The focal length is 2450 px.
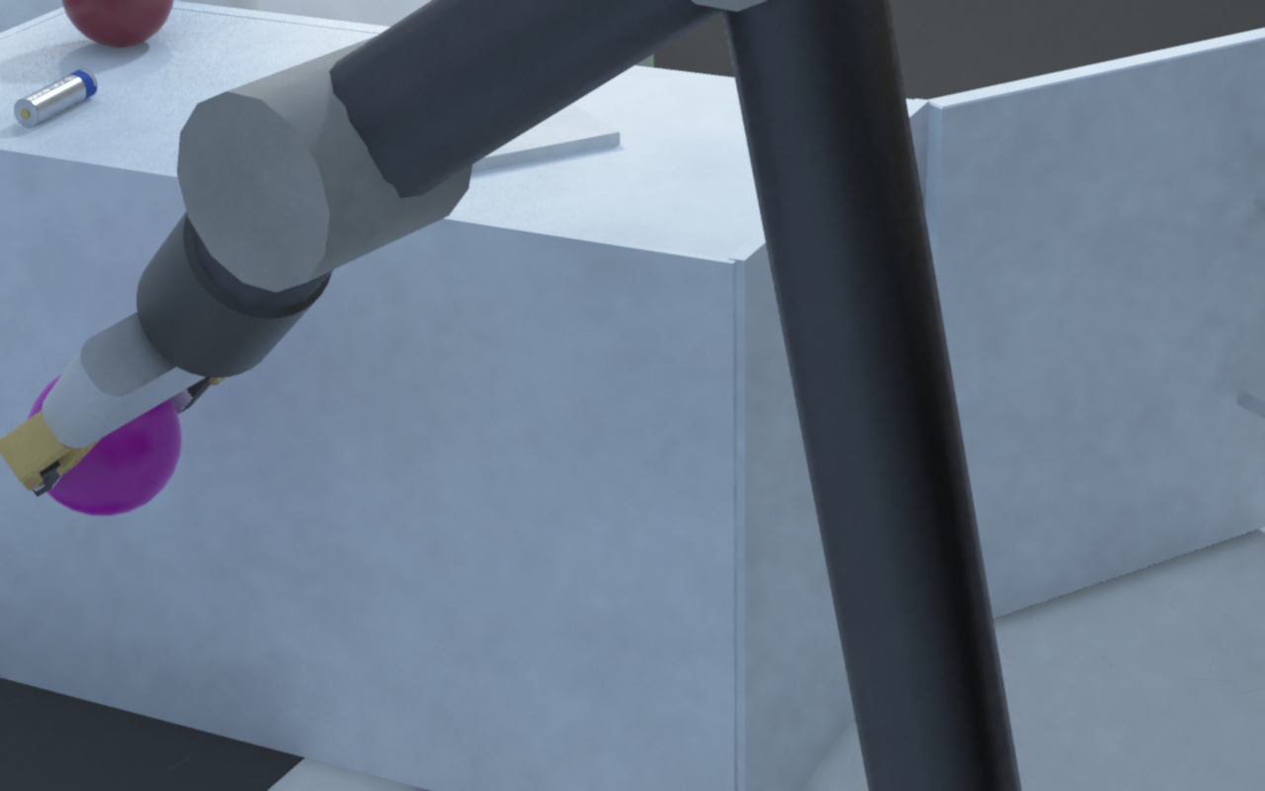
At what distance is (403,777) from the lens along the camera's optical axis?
1171mm

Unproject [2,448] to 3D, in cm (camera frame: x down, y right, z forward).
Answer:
(2.1, -24.7, 96.3)

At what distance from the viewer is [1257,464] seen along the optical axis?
4.469 feet

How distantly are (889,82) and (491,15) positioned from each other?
0.126 m

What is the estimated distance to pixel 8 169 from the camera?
44.48 inches

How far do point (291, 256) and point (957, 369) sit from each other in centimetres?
50.7

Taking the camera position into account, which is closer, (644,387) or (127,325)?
(127,325)

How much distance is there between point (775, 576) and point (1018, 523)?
247 millimetres

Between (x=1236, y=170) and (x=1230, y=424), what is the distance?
149 millimetres

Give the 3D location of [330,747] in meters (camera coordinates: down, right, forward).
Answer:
(0.169, -0.146, 1.184)

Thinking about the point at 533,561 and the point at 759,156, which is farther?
the point at 533,561

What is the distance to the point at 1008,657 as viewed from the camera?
1.270 m

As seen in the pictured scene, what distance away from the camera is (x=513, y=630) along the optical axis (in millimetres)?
1106

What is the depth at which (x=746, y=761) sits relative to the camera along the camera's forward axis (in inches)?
42.68

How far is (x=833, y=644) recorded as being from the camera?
1169 millimetres

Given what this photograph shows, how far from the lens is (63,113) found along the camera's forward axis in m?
1.174

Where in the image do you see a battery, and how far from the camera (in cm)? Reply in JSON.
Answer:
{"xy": [55, 98], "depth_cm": 116.1}

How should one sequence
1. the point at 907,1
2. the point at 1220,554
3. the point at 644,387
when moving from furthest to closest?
the point at 907,1, the point at 1220,554, the point at 644,387
